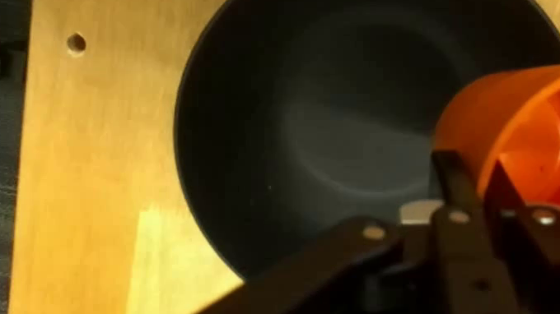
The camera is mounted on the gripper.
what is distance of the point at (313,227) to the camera About 31.9 cm.
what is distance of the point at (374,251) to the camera About 11.4 cm.
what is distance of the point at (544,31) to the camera About 23.9 cm.
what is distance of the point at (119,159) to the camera About 33.6 cm.
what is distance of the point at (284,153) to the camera About 31.6 cm.
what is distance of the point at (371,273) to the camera About 11.4 cm.
